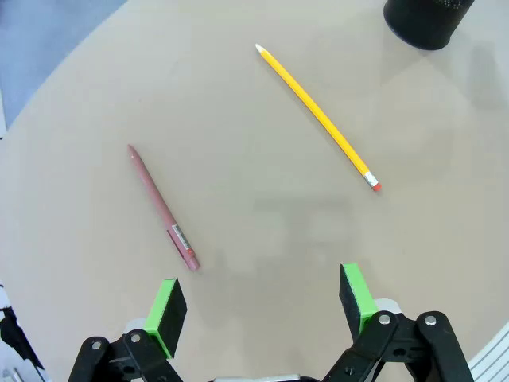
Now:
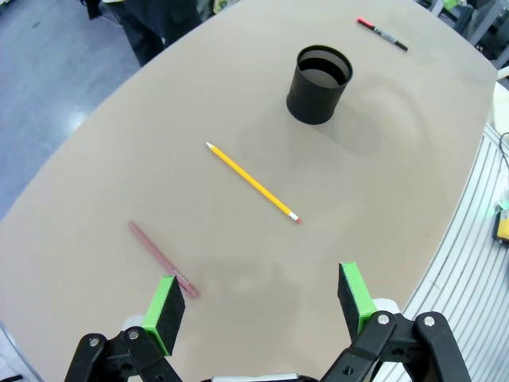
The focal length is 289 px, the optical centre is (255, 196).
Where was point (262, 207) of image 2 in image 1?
[323, 154]
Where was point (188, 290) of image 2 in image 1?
[187, 258]
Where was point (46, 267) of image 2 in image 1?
[33, 191]
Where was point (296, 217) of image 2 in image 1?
[374, 182]
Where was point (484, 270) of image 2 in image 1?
out of view
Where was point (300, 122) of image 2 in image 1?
[401, 42]
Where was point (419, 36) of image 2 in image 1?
out of view
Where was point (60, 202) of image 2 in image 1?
[61, 113]
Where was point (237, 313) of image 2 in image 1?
[248, 308]
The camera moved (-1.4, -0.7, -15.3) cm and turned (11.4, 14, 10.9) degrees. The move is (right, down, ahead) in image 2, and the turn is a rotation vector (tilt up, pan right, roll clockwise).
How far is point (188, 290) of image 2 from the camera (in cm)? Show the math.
Same point in image 1: (187, 258)
Lens distortion: small
Without the rotation = (187, 258) rotated by (-11.4, -14, -10.9) degrees = (120, 352)
Parallax in x = 120 - 188 = -68 px
Pixels from centre = 120 - 255 = -135 px
Depth = (focal length × move right - pixels from centre × move ahead) / parallax = (289 × (-1.4) - (-135) × (-15.3)) / (-68) = (-404.6 - 2065.5) / (-68) = -2470.1 / (-68) = 36.3 cm
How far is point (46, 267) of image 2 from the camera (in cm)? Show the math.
Same point in image 1: (33, 191)
Lens distortion: too large to triangulate
Depth ≈ 36.8 cm
